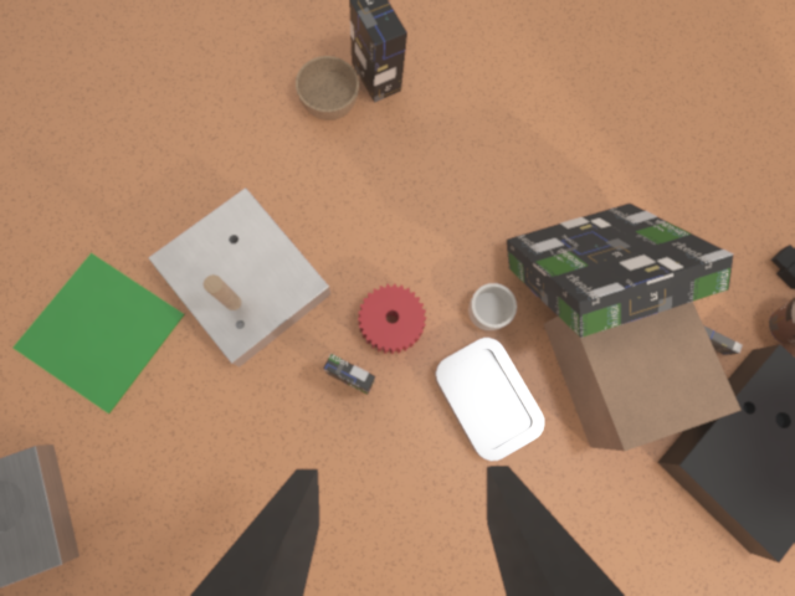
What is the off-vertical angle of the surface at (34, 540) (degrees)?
90
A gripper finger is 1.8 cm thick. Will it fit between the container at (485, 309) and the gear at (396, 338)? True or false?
True
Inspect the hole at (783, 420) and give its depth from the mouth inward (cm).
0.8
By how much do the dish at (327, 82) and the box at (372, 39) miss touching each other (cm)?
0.7
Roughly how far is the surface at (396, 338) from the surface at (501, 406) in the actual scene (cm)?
10.0
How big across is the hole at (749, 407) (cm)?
1.0
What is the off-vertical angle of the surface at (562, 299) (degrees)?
0
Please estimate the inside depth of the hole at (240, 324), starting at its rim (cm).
0.8
